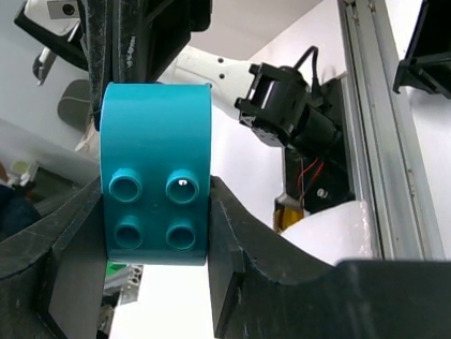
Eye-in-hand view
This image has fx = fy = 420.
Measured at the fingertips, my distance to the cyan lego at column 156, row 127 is 4 centimeters.
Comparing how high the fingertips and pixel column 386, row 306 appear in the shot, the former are higher.
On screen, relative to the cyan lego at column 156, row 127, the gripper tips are lower.
